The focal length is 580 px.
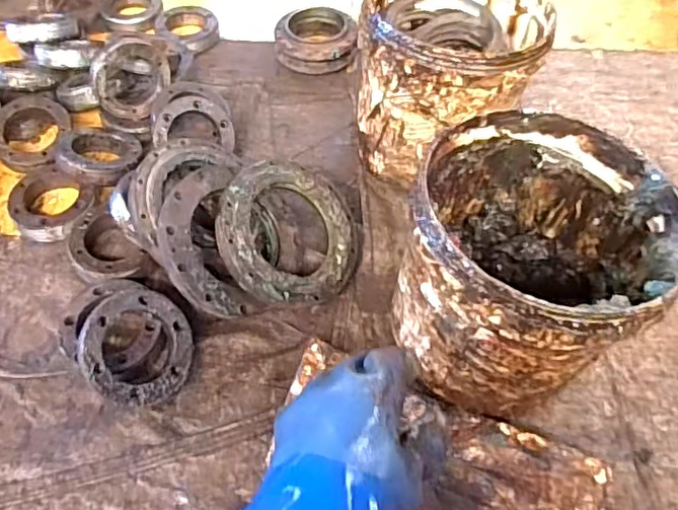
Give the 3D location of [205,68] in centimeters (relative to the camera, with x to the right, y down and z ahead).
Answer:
(-30.4, -42.4, 125.3)

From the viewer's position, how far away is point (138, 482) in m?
0.807

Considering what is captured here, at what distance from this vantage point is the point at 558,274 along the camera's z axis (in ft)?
2.952

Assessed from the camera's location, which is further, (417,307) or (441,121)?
(441,121)

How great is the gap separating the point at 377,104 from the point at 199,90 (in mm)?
378

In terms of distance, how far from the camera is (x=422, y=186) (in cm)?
69.4

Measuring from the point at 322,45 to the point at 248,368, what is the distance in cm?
72.4

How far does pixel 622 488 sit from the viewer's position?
843 millimetres

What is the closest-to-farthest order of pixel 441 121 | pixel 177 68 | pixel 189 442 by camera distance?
pixel 189 442 < pixel 441 121 < pixel 177 68

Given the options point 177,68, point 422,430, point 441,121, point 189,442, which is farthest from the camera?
point 177,68

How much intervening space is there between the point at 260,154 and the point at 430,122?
34.4cm

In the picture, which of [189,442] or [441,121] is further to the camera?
[441,121]

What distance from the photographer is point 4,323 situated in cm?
91.3

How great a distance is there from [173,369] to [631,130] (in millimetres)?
979

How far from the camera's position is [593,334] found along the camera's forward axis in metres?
0.650

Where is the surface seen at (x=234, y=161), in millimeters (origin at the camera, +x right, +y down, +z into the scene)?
(-184, -165, 991)

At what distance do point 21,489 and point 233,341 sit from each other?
13.81 inches

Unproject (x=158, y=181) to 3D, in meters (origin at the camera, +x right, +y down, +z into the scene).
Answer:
(-0.291, -0.118, 0.900)

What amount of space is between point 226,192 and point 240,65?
508mm

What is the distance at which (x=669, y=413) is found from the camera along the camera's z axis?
2.972 ft

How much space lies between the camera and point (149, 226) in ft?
2.853

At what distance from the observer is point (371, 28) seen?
89.3 cm

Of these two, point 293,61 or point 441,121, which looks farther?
point 293,61
